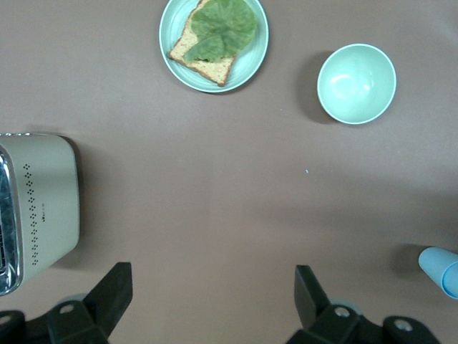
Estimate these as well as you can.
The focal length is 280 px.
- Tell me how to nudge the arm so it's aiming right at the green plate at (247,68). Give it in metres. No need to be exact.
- 0.04 m right, 0.23 m up.
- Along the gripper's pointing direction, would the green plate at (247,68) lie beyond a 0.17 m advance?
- Yes.
